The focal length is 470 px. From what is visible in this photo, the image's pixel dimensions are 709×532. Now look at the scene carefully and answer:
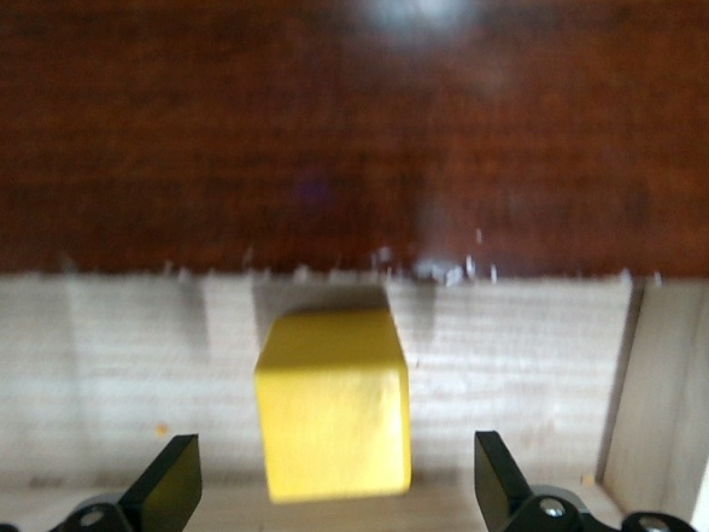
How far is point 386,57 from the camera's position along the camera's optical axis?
0.300 ft

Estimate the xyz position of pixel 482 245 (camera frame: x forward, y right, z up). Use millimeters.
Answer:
(99, 28, 4)

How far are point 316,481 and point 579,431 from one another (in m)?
0.13

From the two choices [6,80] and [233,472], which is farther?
[233,472]

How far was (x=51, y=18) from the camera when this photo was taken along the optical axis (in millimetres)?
89

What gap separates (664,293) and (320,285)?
139mm

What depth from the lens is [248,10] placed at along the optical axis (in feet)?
0.29

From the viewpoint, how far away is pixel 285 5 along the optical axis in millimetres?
89

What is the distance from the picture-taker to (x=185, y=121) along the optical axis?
93mm

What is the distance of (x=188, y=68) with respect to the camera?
0.09 m

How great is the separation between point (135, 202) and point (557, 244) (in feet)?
0.29

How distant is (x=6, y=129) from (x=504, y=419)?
205mm

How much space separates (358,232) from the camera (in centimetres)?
9.8

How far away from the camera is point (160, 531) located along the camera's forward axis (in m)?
0.12

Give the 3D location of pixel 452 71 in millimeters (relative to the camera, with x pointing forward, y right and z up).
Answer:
(92, 20, 39)

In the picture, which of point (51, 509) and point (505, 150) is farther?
point (51, 509)

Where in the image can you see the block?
(333, 402)

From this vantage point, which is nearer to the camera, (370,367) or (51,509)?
(370,367)
